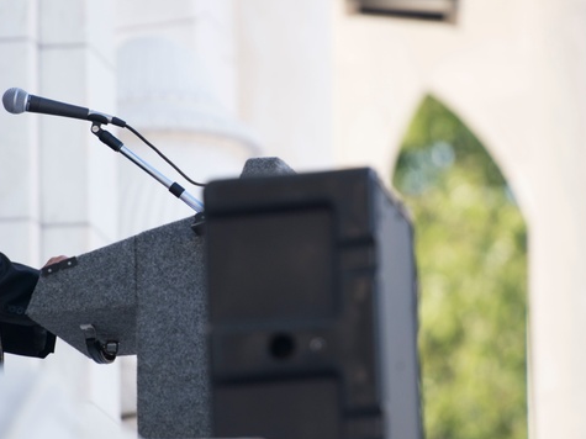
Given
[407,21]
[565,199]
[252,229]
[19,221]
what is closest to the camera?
[252,229]

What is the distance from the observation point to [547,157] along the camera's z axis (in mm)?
28600

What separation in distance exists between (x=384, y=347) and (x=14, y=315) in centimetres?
228

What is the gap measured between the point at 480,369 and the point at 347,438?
5625 cm

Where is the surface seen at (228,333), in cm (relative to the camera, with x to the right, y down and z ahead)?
(-14, 25, 984)

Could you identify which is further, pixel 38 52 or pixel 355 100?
pixel 355 100

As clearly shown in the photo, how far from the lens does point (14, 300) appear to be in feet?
38.8

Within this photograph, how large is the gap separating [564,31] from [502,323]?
38.8m

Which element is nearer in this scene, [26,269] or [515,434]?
[26,269]

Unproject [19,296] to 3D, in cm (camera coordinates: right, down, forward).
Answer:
(-73, 21, 1184)

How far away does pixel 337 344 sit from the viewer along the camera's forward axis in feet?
31.9

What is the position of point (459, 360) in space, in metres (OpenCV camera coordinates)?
(2.50, 2.12, 66.64)

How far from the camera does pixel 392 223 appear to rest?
10.1 metres

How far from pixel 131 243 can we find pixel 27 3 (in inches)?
304

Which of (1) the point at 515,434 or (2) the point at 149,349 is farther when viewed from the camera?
(1) the point at 515,434

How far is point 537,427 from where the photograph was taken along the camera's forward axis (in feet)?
95.6

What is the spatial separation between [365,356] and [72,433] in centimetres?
221

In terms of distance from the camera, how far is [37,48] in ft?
64.8

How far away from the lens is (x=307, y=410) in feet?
32.1

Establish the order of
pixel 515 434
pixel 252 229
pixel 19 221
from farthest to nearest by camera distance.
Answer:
pixel 515 434 > pixel 19 221 > pixel 252 229

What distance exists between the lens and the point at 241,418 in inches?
388

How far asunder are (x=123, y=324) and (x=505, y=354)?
54589 mm

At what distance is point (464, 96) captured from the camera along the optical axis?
4719cm
